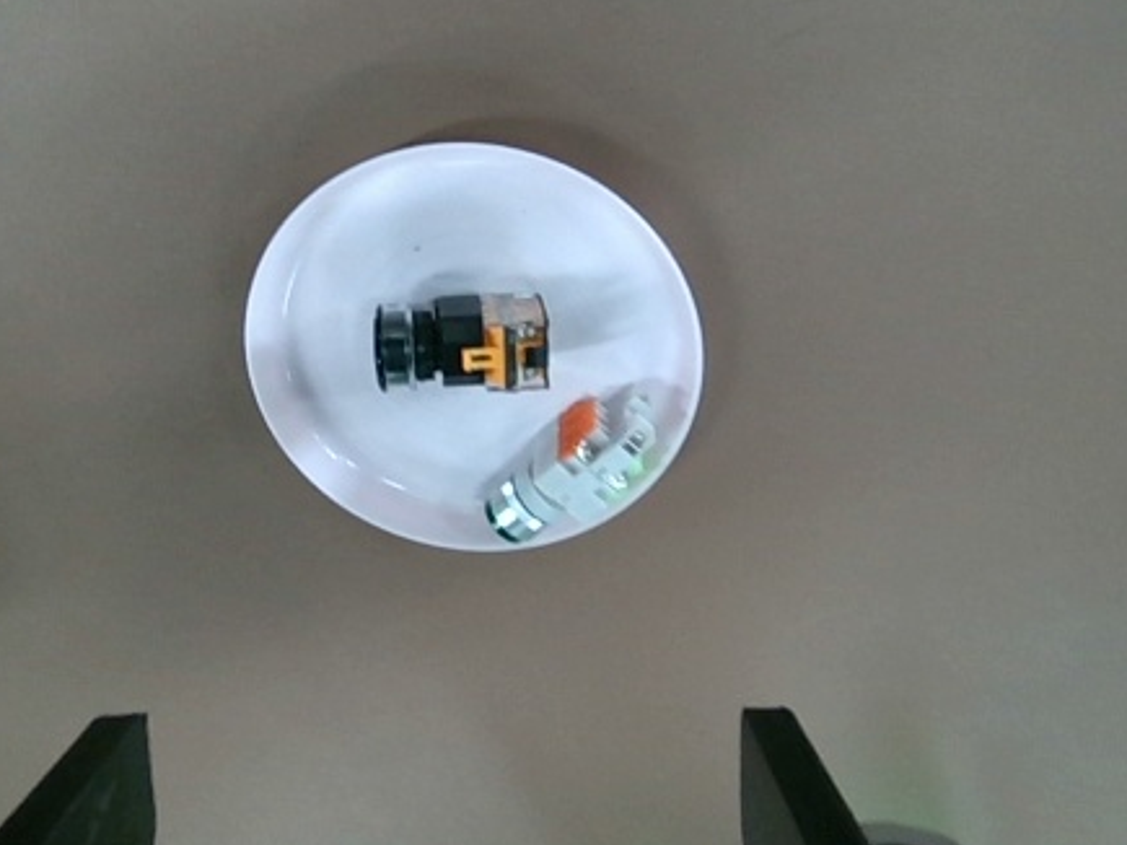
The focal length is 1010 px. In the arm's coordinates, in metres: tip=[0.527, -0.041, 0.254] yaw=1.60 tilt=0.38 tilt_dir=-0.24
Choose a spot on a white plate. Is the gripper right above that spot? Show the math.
White plate: pixel (433, 219)
Spot straight below the gripper: (543, 213)
Offset right in the picture ~ -0.043 m
Offset up in the picture ~ -0.003 m
Picture right, in the arm's axes = (cos(yaw), sin(yaw)) = (cos(1.60), sin(1.60)) = (-0.029, 1.000)
Picture up, in the arm's axes = (-sin(yaw), cos(yaw)) = (-1.000, -0.029)
Move = offset right * picture right + offset up * picture up = -0.043 * (-0.029, 1.000) + (-0.003) * (-1.000, -0.029) = (0.004, -0.043) m
Target = tip + move = (0.527, -0.041) + (0.004, -0.043) = (0.531, -0.084) m
Distance to move = sqrt(0.004**2 + (-0.043)**2) = 0.043 m
Lined up (within 0.02 m)? 0.043 >= 0.02, so no
